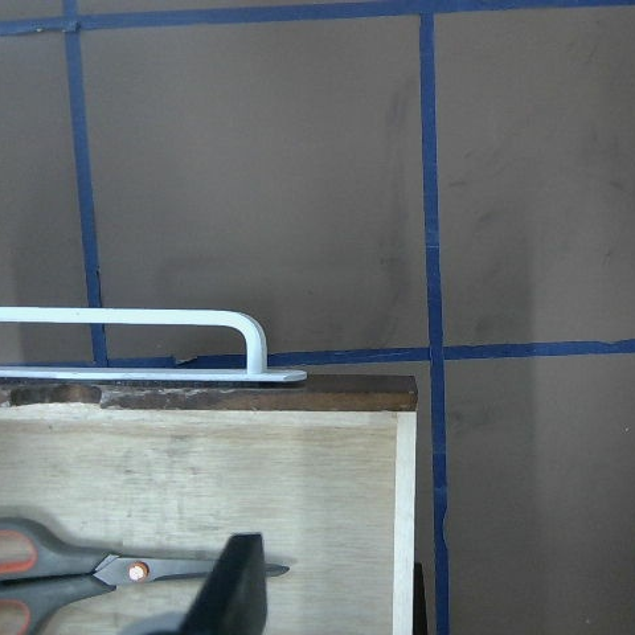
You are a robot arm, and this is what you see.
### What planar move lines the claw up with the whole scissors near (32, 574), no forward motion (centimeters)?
Approximately 21.4 cm left and 9.7 cm down.

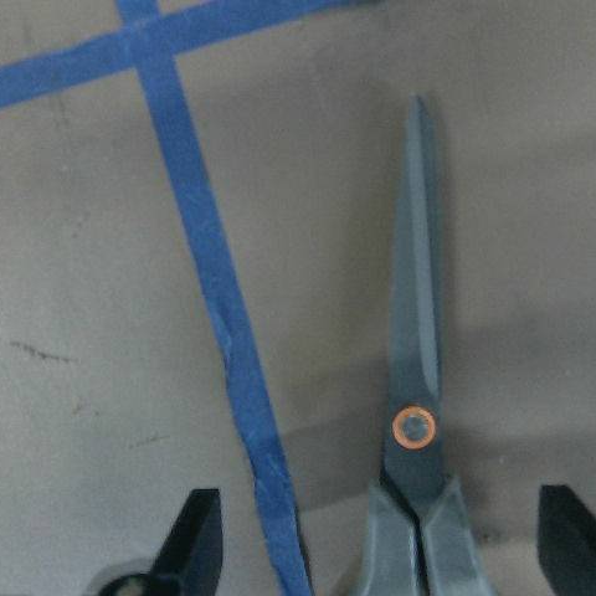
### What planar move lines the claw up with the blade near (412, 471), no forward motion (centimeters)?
Approximately 0.9 cm right and 1.4 cm up.

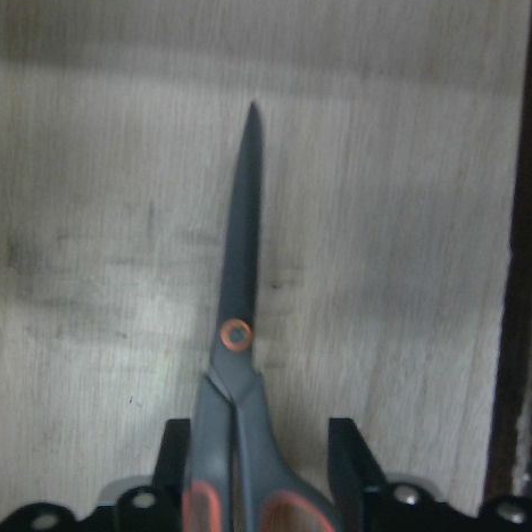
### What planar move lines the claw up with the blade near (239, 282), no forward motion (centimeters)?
Approximately 0.5 cm left and 4.6 cm up.

